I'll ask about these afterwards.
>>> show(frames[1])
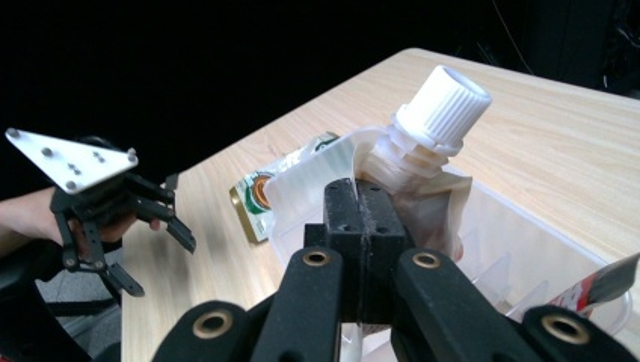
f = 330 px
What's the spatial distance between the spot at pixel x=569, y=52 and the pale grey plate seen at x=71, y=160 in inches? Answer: approx. 59.9 in
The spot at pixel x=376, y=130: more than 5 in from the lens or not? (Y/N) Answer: Y
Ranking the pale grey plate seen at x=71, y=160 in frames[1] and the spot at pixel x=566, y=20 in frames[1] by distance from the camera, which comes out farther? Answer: the spot at pixel x=566, y=20 in frames[1]
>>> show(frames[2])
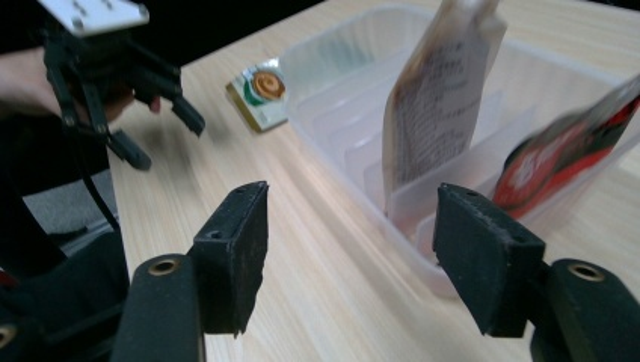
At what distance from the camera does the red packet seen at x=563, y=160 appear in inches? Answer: approx. 6.8 in
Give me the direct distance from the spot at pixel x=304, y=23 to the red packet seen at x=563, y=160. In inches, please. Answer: approx. 18.2 in
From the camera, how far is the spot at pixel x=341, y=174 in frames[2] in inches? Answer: approx. 9.5 in
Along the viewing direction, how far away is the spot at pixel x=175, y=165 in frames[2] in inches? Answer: approx. 14.2 in
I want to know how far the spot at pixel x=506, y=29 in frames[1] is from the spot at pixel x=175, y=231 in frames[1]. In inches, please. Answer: approx. 56.4 in
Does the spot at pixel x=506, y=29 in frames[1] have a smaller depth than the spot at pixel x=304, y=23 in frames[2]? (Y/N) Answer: N
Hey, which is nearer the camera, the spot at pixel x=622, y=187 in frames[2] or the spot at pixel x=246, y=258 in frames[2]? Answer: the spot at pixel x=246, y=258 in frames[2]
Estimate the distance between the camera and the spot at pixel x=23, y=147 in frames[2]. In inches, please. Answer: approx. 14.2 in
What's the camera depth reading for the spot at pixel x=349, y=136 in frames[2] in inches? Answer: approx. 13.0 in
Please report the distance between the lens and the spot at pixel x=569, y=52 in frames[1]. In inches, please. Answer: approx. 46.9 in
